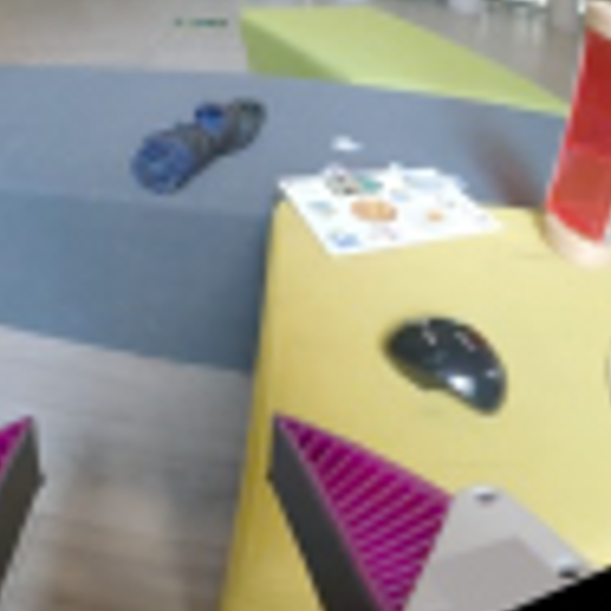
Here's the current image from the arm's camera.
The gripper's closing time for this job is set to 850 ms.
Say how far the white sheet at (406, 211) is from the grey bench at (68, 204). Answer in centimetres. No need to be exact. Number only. 42
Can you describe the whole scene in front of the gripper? A yellow tabletop holds a dark computer mouse, a white sheet with colourful prints and a red cylindrical container. Behind it is a blue-grey bench with a dark blue rolled-up item on it, and a lime-green surface stands further back. The gripper's magenta ribbed fingers show at the bottom.
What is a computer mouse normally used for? Moving a pointer on a computer screen
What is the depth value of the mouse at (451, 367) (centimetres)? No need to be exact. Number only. 40
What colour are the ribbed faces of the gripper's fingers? They are magenta.
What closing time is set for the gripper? 850 ms
